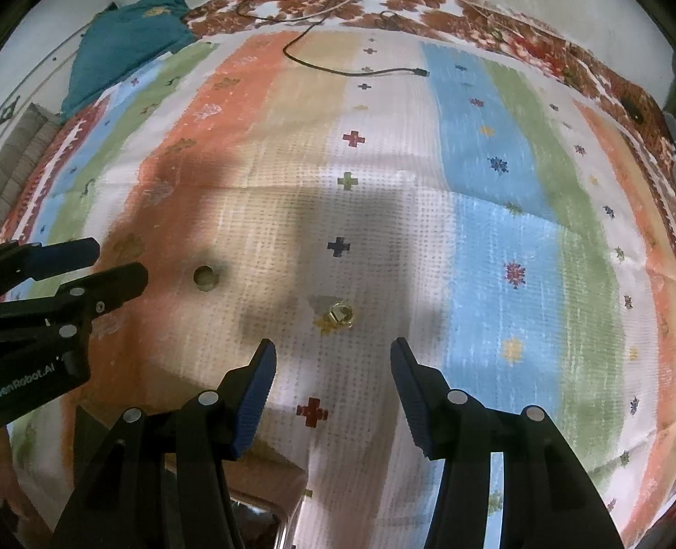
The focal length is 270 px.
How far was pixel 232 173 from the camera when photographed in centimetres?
22.2

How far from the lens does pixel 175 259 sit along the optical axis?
192 millimetres

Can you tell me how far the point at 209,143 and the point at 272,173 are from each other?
9.4 cm

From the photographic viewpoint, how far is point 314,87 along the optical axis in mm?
270

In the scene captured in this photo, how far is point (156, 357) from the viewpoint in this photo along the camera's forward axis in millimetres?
162

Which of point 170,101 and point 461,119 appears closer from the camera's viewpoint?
point 461,119

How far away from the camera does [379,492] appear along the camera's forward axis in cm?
12.6

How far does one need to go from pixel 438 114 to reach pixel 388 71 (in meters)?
0.108

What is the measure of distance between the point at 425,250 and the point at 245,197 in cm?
14.8

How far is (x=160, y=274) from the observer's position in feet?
0.613

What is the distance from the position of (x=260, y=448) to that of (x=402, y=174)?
0.738 feet

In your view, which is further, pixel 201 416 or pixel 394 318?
pixel 394 318

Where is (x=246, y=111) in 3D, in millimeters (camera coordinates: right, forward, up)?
(-103, 257, 185)

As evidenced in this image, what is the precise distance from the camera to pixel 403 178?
0.203m

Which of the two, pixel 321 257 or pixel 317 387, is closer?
pixel 317 387

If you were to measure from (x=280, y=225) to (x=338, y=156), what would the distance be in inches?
3.17

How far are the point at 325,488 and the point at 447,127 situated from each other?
32.8cm

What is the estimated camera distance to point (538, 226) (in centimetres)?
18.9

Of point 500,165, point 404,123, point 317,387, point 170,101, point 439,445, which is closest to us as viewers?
point 439,445

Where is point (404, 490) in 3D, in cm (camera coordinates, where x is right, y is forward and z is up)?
(4.1, 12.5, -13.2)

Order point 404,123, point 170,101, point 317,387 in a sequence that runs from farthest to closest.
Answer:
point 170,101 > point 404,123 > point 317,387

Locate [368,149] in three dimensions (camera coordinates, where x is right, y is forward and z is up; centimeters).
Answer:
(2.7, 22.4, 11.1)

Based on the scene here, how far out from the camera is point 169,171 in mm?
227
